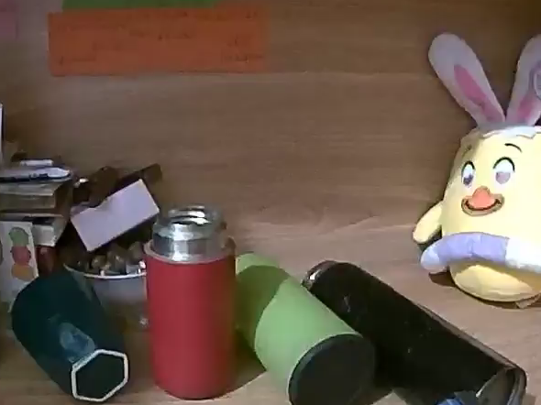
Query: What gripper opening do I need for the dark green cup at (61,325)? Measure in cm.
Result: 6.0cm
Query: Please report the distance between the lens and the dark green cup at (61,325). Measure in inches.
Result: 15.2in
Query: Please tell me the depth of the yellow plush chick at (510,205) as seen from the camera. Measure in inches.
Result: 18.5in
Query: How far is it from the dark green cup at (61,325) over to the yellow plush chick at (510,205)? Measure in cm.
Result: 40.9cm
